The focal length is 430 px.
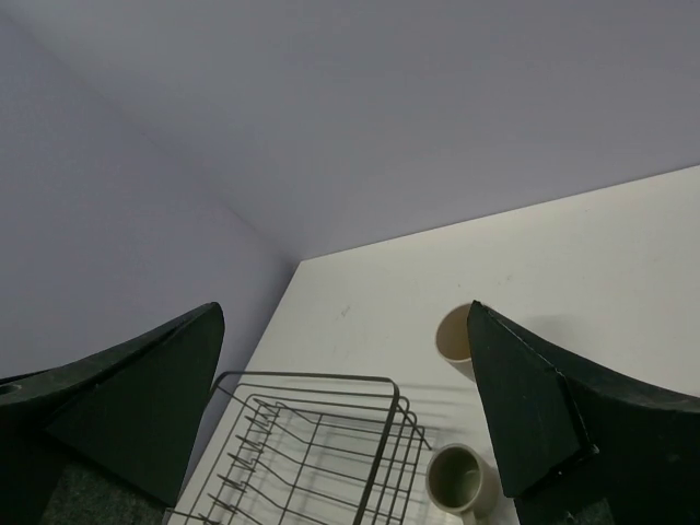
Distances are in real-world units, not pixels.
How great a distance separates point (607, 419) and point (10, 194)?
912mm

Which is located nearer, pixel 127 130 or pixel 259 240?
pixel 127 130

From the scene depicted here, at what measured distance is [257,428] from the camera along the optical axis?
2.549 ft

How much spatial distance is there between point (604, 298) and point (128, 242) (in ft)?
2.698

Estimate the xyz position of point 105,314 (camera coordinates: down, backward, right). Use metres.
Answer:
(0.101, -0.790, -0.469)

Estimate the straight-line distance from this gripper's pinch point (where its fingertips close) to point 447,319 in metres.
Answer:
0.384

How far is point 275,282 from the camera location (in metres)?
1.078

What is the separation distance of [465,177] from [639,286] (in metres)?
0.302

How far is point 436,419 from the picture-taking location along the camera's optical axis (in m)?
0.555

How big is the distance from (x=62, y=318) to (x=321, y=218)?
50.6 cm

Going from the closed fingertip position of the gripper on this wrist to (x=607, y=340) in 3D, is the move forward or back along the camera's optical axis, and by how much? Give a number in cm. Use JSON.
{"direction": "forward", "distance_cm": 33.0}

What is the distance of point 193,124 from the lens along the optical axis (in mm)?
813

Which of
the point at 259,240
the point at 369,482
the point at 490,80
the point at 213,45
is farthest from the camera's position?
the point at 259,240

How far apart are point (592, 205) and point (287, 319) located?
0.636m

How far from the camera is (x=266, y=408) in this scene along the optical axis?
0.795 m

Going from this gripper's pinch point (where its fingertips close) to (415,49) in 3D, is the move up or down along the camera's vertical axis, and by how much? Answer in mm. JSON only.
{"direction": "up", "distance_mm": 292}

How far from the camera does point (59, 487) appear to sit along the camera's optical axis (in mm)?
71

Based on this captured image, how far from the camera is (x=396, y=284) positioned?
2.572 ft

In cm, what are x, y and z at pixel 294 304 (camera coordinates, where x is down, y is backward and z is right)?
(10.1, -97.5, -14.4)

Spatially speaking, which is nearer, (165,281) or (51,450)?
(51,450)

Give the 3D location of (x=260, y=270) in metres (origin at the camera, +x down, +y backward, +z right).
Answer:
(0.026, -1.053, -0.239)

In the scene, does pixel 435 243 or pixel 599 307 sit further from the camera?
pixel 435 243

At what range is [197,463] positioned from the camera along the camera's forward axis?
83.3 cm

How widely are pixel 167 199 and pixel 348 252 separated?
0.404m

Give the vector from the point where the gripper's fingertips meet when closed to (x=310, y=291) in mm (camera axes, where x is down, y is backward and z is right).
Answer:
(52, -818, -103)

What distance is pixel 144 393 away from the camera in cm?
9.7

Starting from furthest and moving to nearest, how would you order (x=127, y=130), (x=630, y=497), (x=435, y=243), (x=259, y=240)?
(x=259, y=240), (x=127, y=130), (x=435, y=243), (x=630, y=497)
